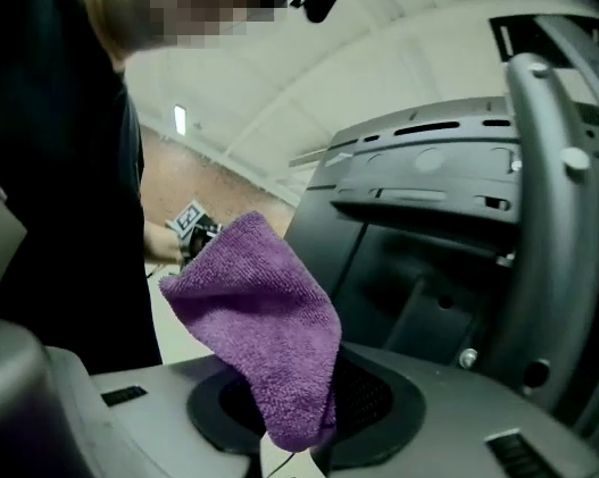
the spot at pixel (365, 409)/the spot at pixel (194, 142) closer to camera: The spot at pixel (365, 409)
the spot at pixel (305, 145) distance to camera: 9 feet
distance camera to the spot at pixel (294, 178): 12 feet
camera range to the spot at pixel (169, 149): 11 feet
